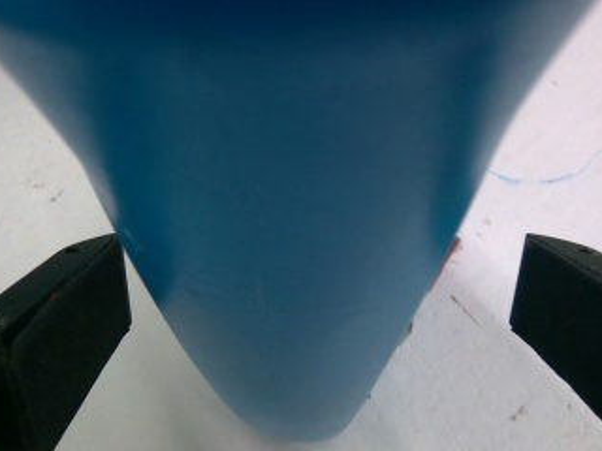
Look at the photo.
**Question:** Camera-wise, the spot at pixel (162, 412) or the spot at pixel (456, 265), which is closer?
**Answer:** spot at pixel (162, 412)

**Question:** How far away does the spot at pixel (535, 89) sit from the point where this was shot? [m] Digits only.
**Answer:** 0.234

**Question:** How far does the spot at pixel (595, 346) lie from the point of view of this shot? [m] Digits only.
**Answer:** 0.076

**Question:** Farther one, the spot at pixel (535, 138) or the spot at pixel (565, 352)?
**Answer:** spot at pixel (535, 138)

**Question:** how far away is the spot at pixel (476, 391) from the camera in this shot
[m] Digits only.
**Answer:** 0.151

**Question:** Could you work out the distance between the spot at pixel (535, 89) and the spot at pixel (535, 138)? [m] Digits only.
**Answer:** 0.038

